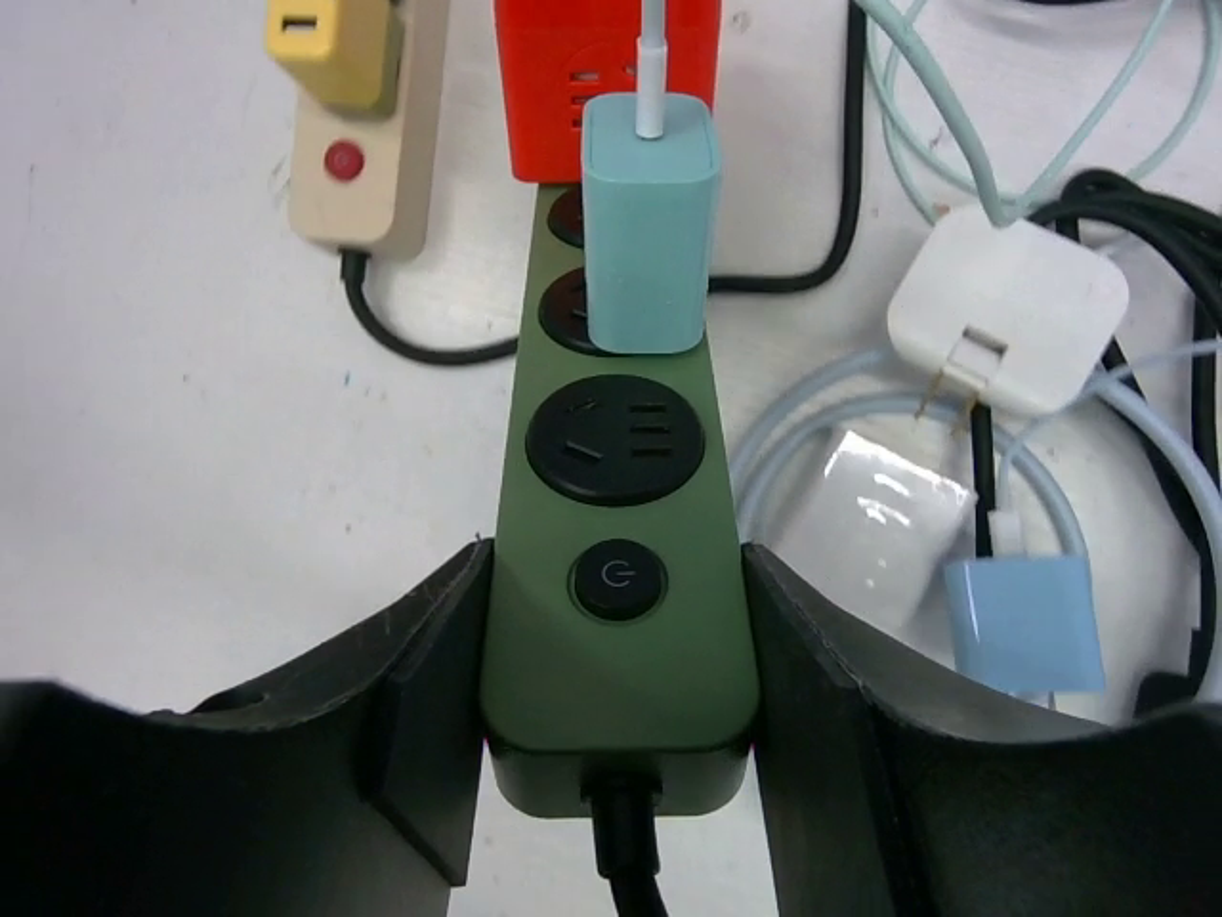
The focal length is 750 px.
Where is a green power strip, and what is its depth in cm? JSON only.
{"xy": [617, 688], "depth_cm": 12.3}
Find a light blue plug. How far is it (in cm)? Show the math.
Location: (652, 191)
Edges: (652, 140), (652, 352)
Apparent size = 352 - 140 = 212 px
Physical size: about 4.4 cm
Depth = focal length * physical size / apparent size = 750 * 4.4 / 212 = 15.6 cm
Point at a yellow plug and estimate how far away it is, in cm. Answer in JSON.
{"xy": [337, 46], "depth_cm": 23.9}
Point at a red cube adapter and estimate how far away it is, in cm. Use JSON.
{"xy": [566, 48], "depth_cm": 18.8}
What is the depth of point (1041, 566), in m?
0.255
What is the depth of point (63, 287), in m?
0.338
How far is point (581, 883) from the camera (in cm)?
31.0
